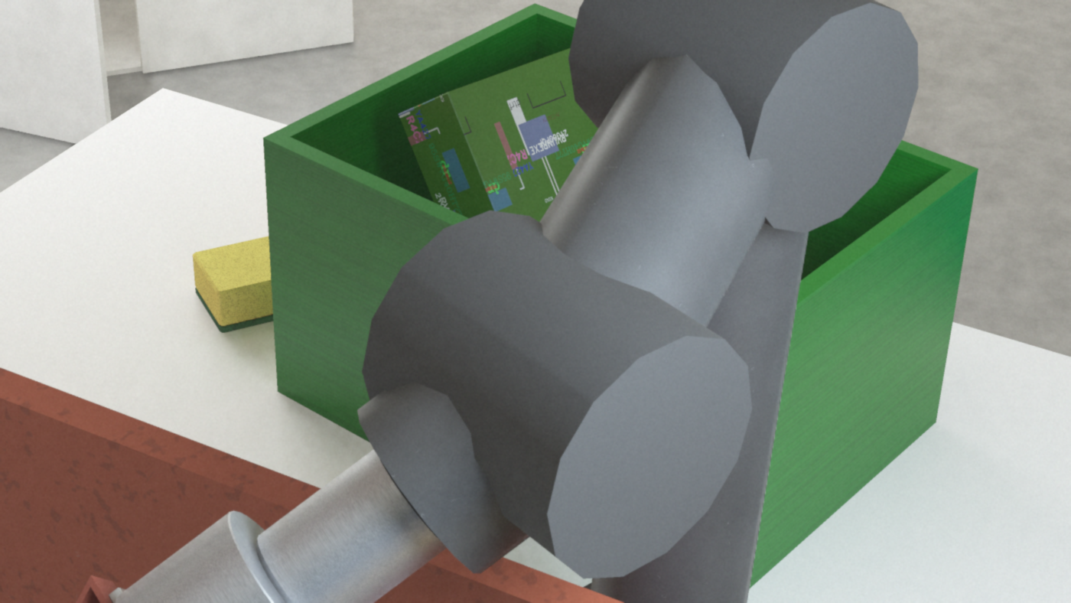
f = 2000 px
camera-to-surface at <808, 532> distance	1.40 m
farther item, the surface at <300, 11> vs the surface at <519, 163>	the surface at <300, 11>
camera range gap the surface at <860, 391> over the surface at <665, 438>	0.59 m
